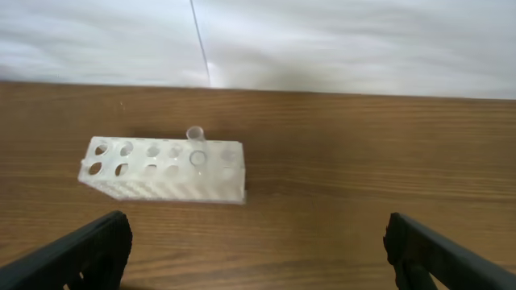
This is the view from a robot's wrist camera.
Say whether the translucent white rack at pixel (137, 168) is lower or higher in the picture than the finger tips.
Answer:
higher
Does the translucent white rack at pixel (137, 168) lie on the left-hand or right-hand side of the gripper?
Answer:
left
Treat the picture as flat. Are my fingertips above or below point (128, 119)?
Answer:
below
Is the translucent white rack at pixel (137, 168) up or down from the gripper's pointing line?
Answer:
down
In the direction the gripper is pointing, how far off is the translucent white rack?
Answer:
171 millimetres
